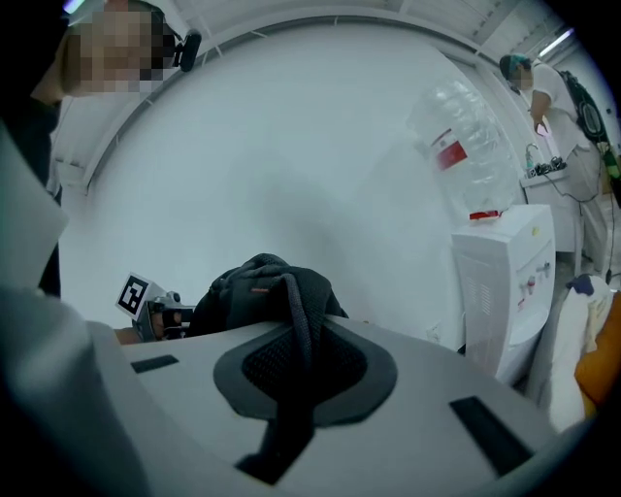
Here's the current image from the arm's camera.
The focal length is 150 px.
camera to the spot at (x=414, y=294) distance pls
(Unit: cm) 53.9
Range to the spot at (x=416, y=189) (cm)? 52.3
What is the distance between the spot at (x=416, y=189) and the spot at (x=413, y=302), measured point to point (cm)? 48.7
